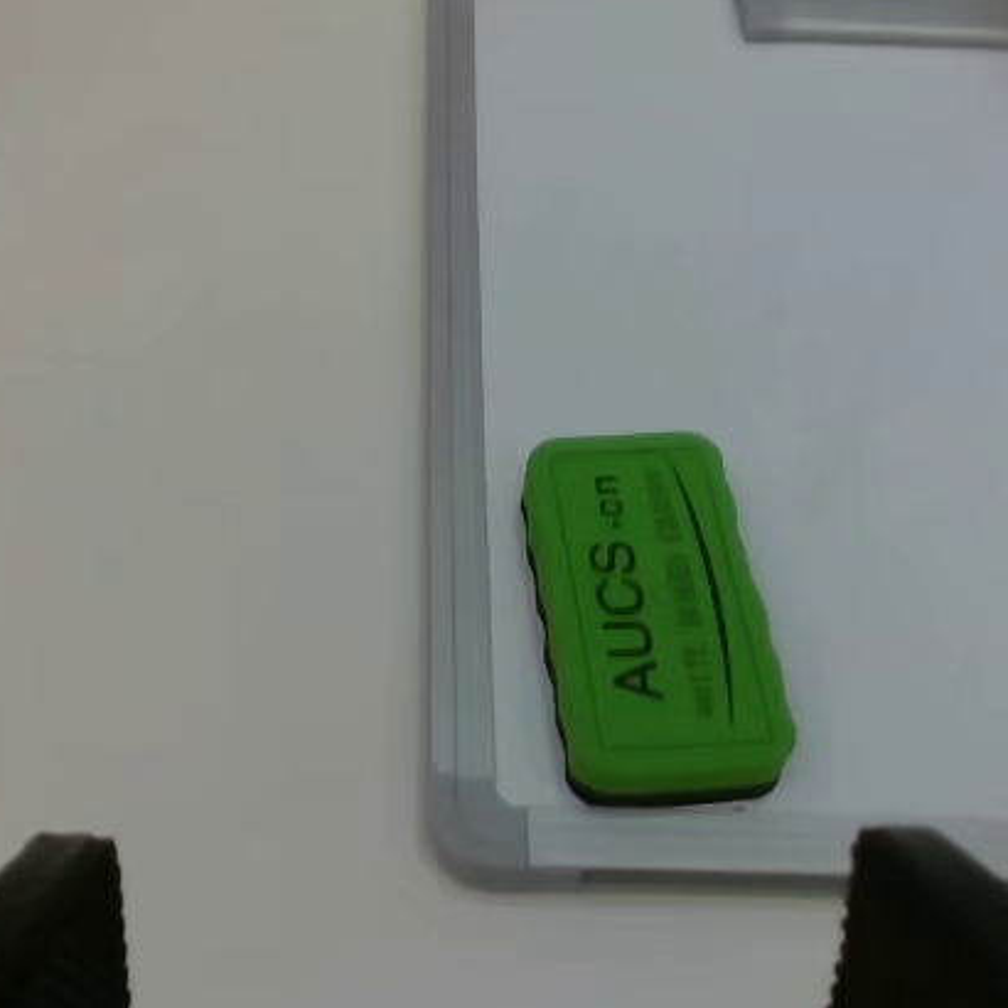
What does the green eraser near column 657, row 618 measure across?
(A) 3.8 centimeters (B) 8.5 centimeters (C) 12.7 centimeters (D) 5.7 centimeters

(D) 5.7 centimeters

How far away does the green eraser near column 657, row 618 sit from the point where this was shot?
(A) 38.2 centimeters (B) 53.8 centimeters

(A) 38.2 centimeters

